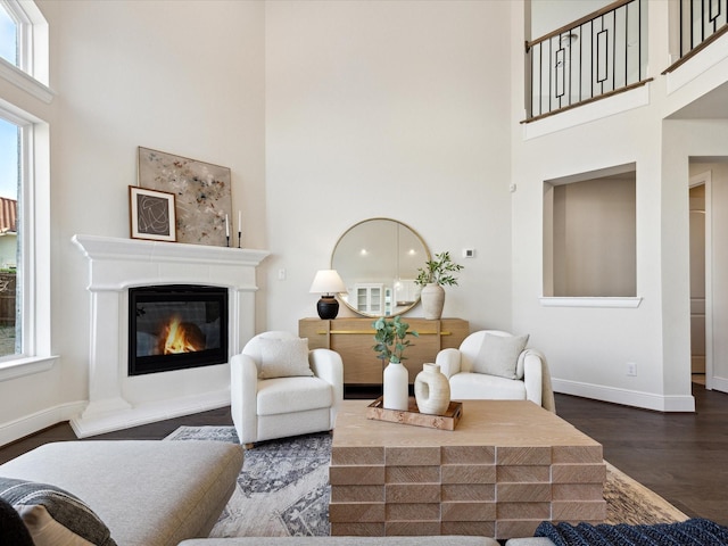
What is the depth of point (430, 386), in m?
1.86
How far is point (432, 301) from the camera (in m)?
3.96
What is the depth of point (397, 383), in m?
1.95
